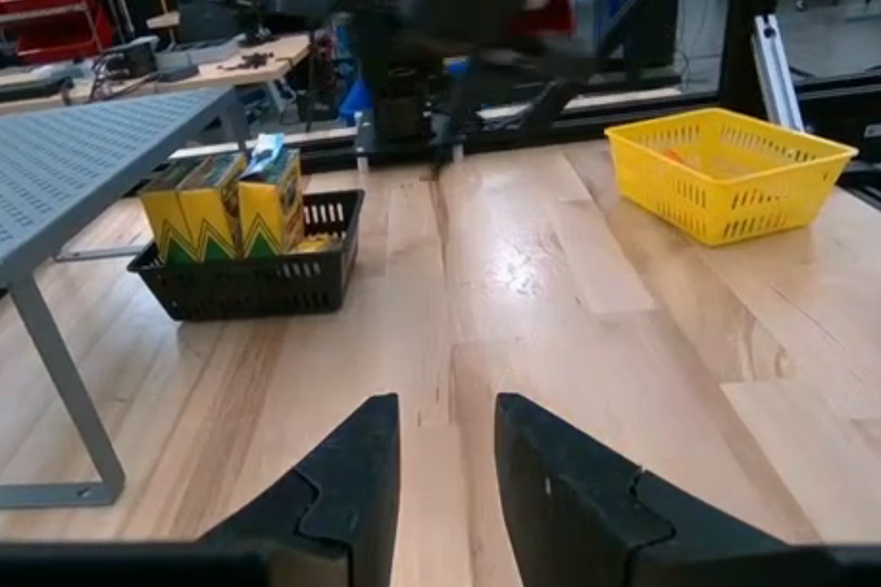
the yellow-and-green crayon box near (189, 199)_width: 2.5 inches
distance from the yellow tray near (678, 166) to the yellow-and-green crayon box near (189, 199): 13.7 inches
